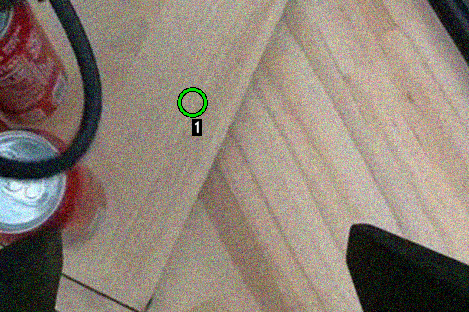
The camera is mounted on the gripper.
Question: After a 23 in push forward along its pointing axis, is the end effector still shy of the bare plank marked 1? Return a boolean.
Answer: false

